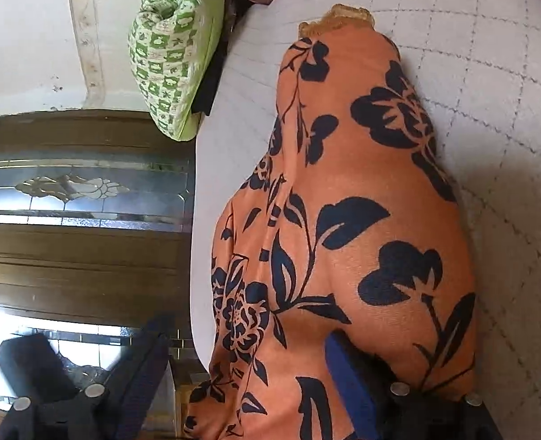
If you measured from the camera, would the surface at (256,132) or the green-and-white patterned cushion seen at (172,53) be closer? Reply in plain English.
The surface at (256,132) is closer.
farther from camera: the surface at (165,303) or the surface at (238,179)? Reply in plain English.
The surface at (165,303) is the more distant one.
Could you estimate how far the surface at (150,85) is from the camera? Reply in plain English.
Maybe 591 millimetres.
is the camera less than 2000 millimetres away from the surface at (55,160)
Yes.
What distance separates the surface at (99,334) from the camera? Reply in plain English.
It's about 918 millimetres away.
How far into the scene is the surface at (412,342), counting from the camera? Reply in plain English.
Maybe 78 millimetres.
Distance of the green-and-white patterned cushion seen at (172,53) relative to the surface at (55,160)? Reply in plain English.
That's roughly 918 millimetres.
